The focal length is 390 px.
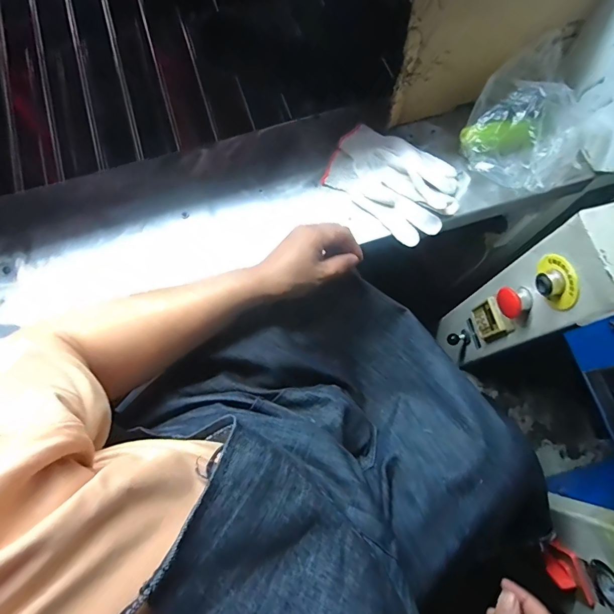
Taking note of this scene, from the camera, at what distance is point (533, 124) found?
1.677ft

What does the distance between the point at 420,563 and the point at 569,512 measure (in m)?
0.235

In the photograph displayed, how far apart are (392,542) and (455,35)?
0.561 meters

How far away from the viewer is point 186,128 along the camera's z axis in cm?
99.2

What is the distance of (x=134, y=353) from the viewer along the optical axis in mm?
376

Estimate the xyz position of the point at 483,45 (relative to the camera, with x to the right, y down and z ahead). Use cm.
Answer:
(22.5, -33.4, 50.0)

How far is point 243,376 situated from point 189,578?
276mm

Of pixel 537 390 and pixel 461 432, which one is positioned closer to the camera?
pixel 461 432

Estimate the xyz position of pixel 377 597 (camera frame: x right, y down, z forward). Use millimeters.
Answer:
(41, 170, 229)

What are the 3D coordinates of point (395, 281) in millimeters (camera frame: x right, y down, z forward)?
(192, -55, 847)

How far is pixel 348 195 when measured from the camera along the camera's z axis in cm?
56.1

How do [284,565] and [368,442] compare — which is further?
[368,442]

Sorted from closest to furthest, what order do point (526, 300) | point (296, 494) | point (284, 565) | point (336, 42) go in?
point (284, 565) < point (296, 494) < point (526, 300) < point (336, 42)

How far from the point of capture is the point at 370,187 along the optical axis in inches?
21.97

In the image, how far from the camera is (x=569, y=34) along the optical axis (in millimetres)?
528

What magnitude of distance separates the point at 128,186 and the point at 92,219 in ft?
0.231

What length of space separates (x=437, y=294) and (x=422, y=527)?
52.5 centimetres

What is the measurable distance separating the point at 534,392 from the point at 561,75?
49.8 cm

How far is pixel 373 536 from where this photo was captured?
0.340 meters

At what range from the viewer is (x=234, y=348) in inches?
17.43

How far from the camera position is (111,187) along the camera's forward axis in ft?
1.878

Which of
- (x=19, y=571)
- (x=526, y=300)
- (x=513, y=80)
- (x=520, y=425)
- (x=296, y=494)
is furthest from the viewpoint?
(x=520, y=425)

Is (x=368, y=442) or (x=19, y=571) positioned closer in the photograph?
(x=19, y=571)
